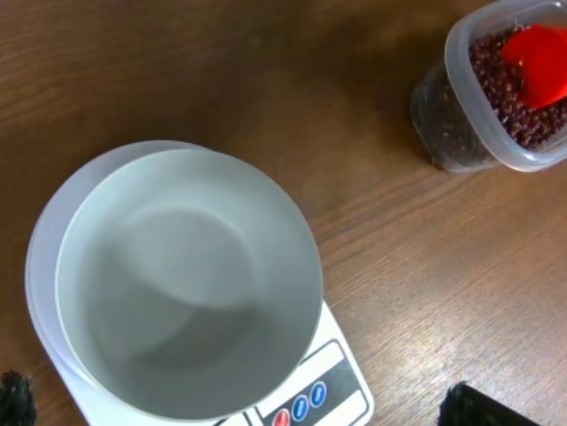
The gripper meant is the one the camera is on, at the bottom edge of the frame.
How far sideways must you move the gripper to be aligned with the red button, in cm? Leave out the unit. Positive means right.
2.3
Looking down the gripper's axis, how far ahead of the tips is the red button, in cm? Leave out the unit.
12.3
